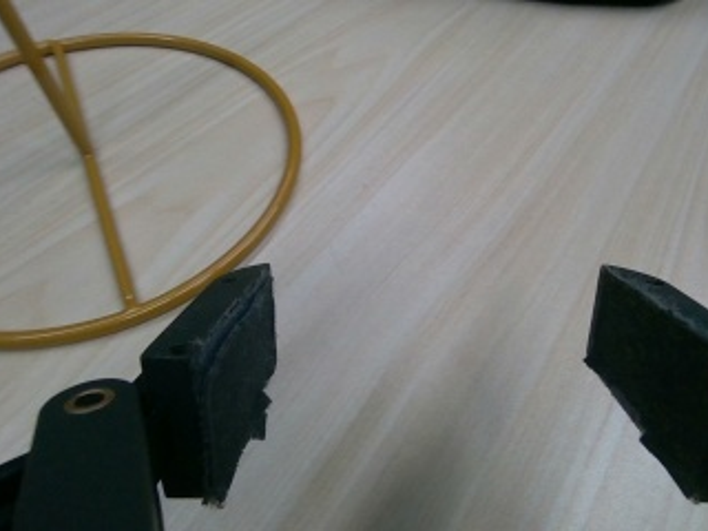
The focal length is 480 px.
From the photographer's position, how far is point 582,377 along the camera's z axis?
14.6 cm

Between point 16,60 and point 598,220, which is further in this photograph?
point 16,60

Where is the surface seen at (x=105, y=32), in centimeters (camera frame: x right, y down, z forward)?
(-12.2, -11.5, 24.6)

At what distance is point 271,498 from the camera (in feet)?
0.43

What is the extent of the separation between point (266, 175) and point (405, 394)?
101mm

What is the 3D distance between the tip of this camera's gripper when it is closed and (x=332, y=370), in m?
0.05

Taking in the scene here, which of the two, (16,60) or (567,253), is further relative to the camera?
(16,60)

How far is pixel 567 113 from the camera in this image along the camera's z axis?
21.3 centimetres

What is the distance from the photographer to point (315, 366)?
150mm

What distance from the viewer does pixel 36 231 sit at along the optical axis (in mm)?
178

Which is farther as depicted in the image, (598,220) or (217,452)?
(598,220)

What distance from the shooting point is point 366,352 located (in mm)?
152

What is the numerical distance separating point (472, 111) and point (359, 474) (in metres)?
0.16

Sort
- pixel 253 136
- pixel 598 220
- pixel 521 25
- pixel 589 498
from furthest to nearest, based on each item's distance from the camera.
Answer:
pixel 521 25 > pixel 253 136 > pixel 598 220 > pixel 589 498

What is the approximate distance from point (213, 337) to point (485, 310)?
109 mm

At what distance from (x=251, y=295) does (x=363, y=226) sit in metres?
0.10

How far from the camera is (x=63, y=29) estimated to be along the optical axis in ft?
0.81

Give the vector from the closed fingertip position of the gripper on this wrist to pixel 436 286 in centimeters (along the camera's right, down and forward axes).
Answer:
(1.0, 0.0, 5.2)

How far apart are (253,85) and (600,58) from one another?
174mm

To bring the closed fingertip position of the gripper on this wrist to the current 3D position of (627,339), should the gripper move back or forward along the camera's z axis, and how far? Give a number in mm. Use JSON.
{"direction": "back", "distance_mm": 29}

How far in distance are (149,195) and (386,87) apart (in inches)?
4.48

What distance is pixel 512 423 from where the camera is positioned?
0.457ft

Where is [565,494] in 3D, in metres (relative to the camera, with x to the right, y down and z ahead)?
(0.059, 0.064, 0.128)

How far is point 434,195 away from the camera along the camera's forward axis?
0.613 ft

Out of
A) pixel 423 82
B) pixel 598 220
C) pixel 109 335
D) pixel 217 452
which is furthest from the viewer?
pixel 423 82

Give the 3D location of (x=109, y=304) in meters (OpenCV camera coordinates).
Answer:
(-0.079, 0.013, 0.162)

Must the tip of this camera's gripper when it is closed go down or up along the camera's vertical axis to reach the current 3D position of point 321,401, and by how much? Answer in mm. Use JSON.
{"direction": "down", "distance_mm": 33}
